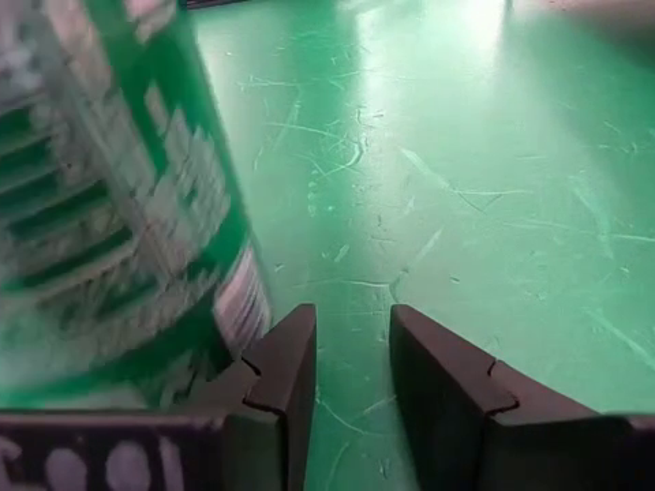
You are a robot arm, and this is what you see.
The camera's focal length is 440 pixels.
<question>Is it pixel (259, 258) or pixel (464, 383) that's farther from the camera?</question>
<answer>pixel (259, 258)</answer>
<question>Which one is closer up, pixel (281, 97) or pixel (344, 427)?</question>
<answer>pixel (344, 427)</answer>
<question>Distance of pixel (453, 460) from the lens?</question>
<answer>6.9 cm</answer>
